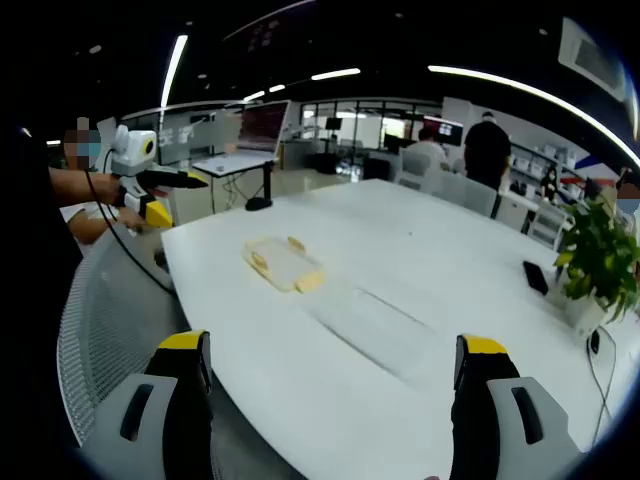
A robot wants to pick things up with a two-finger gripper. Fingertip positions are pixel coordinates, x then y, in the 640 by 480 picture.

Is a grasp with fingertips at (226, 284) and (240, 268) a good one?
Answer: No

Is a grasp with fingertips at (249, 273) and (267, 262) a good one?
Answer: Yes

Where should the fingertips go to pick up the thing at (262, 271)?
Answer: [[244, 261], [278, 275]]

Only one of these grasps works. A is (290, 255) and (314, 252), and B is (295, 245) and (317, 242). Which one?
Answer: A

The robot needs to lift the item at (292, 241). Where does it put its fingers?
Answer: [[287, 243], [307, 256]]

